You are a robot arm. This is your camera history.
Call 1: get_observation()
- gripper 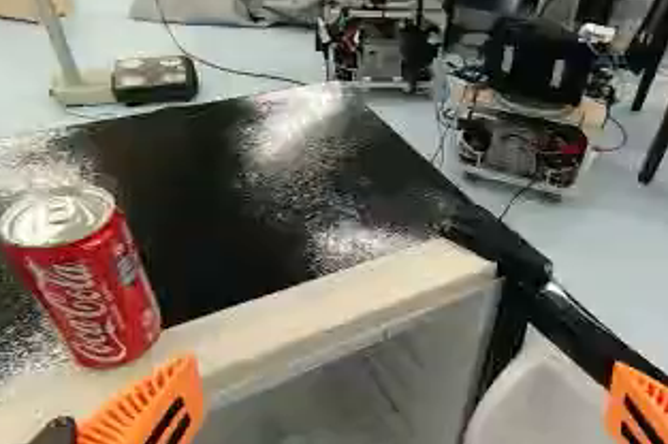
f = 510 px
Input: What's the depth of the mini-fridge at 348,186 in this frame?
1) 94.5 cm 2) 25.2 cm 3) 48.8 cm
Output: 3)
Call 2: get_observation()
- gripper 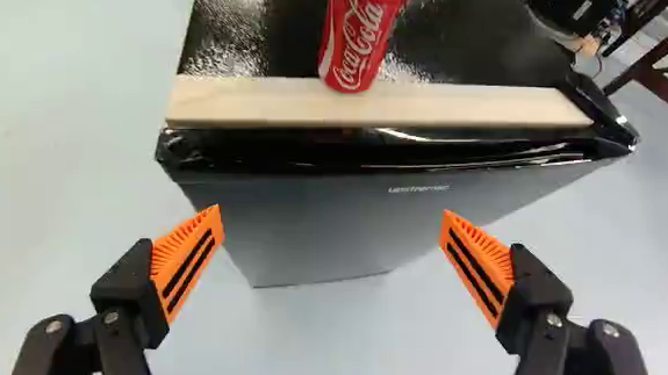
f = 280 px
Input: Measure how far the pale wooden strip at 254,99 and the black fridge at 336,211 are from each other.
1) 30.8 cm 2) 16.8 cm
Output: 2)
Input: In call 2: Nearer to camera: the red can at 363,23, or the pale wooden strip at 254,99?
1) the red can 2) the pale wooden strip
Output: 1)
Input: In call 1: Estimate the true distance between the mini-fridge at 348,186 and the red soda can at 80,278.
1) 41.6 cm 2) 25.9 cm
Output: 2)
